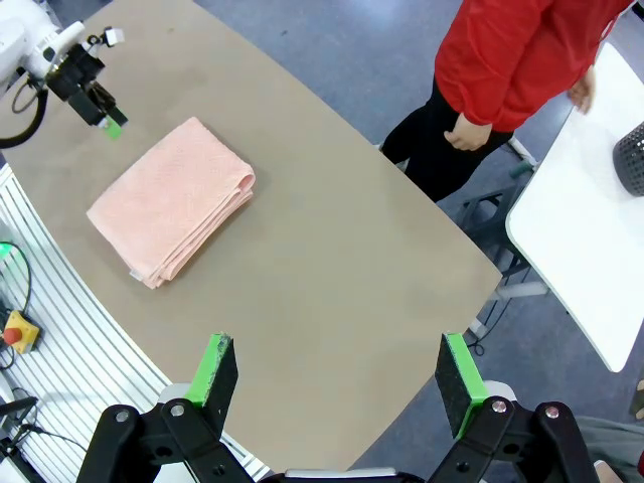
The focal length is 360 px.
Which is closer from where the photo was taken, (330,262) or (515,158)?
(330,262)

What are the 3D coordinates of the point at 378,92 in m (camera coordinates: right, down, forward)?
(0.291, -0.812, 1.772)

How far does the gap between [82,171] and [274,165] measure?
408 millimetres

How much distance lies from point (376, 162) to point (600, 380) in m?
2.15

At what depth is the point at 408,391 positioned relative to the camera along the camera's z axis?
0.65 meters

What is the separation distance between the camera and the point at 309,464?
1.969ft

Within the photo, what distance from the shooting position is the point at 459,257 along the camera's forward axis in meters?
0.72

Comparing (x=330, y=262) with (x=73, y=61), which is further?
(x=330, y=262)

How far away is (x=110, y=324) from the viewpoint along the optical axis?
2.353 feet

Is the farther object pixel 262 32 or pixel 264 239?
pixel 262 32

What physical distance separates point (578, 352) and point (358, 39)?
2.21 meters

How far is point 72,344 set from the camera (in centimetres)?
69.3

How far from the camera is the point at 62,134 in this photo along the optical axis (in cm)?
63.4

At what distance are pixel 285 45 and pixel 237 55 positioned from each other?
121.6cm

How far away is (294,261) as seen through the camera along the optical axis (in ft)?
2.18

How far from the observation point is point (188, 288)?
0.63 m

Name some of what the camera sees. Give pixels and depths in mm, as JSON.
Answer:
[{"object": "towel", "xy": [170, 201], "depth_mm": 596}]

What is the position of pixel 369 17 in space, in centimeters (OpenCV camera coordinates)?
(28.0, -137.9, 187.6)
